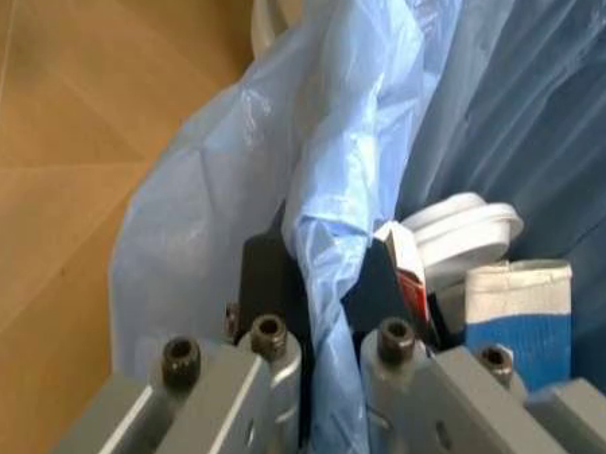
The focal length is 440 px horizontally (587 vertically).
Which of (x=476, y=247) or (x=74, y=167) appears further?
(x=74, y=167)

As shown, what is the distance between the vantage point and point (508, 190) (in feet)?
0.74

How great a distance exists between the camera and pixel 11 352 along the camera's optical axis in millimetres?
427

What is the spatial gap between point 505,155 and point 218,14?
591mm

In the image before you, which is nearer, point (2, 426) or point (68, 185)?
point (2, 426)

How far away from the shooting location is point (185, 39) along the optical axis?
667 mm

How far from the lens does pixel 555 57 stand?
19.3cm

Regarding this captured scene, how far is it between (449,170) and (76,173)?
1.534ft

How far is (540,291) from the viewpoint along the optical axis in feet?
0.72

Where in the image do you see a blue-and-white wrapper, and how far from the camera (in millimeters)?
[520, 311], 218 millimeters

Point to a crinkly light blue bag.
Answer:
(383, 74)

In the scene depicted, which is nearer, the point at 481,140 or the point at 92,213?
the point at 481,140

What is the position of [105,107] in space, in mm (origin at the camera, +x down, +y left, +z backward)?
(-122, 268, -581)

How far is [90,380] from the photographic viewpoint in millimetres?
434

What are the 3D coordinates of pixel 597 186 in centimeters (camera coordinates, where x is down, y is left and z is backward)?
(-1.4, -13.2, -20.7)

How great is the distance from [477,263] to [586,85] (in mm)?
73

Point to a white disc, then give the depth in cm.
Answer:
[466, 232], 21.4 cm

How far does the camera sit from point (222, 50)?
67.5 cm

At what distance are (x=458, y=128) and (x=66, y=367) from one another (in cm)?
41.0

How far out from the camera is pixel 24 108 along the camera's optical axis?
1.808 feet
